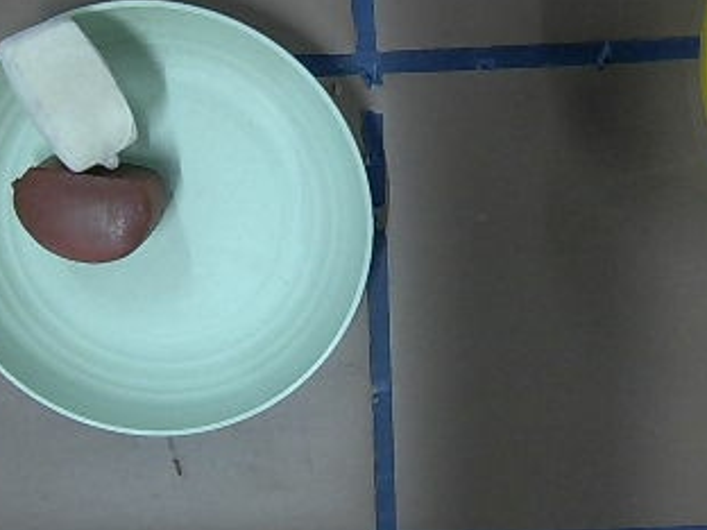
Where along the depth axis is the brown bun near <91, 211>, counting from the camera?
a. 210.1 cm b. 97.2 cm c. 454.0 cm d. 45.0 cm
d.
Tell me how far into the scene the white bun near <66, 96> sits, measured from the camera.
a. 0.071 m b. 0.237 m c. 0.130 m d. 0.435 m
d.
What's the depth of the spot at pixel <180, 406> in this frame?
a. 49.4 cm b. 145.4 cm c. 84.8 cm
a.
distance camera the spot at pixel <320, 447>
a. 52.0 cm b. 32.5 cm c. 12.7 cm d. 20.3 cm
a.
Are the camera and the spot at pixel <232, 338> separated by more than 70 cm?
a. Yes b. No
b.
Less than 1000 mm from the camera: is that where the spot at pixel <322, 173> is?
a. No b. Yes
b.
